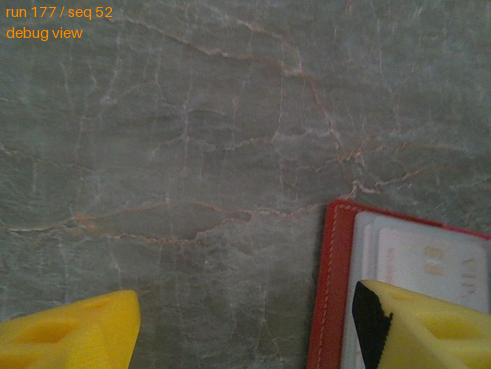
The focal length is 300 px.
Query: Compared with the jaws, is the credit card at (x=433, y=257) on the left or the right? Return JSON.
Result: {"value": "right"}
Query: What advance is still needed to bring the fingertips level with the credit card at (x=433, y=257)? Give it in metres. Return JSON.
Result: {"value_m": 0.038}
